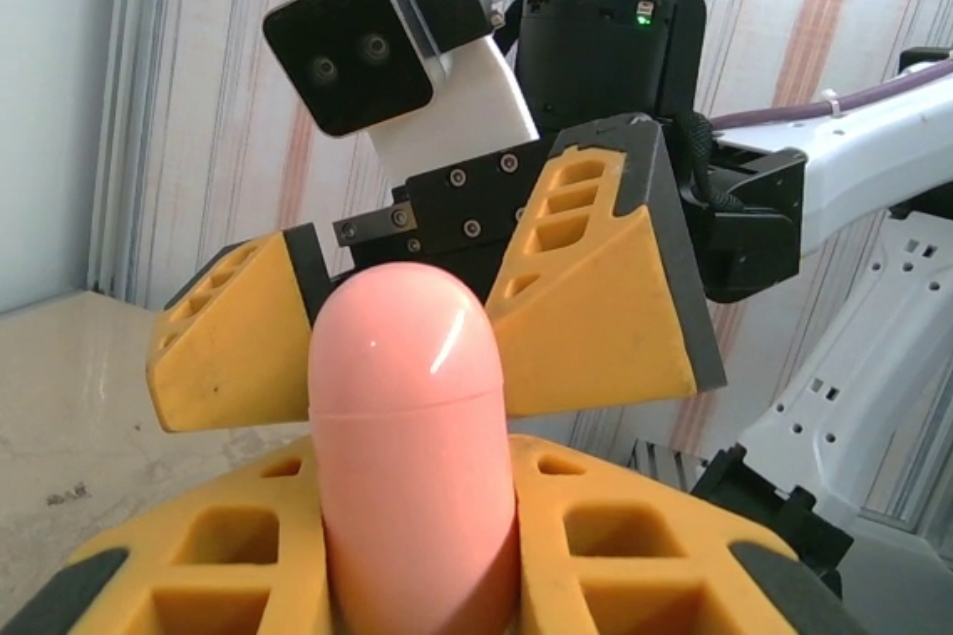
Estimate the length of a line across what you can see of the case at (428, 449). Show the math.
True size: about 2.0 cm
Endpoints: (317, 461), (508, 442)
Size in the image = sqrt((508 - 317)^2 + (461 - 442)^2) = 192 px
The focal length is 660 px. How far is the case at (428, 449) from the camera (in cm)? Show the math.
Depth = focal length * true size / size in the image = 660 * 2.0 / 192 = 6.9 cm
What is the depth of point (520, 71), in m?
0.25
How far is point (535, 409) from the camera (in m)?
0.10
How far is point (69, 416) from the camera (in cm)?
58.0
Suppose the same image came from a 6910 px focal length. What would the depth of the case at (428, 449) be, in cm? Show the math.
Depth = focal length * true size / size in the image = 6910 * 2.0 / 192 = 72.0 cm
